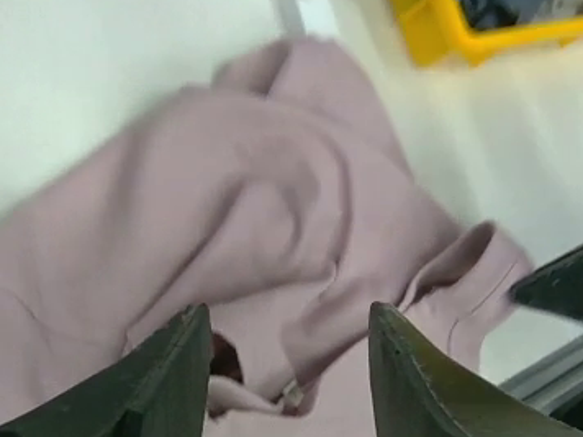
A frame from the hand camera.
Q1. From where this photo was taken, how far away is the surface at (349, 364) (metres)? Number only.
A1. 0.379

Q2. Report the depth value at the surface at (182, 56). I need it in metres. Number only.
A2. 0.405

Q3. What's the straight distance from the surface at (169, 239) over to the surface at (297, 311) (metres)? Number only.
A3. 0.083

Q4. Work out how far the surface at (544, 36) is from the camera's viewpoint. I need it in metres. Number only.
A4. 0.497

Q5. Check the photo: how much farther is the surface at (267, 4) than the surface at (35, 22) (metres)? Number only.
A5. 0.084

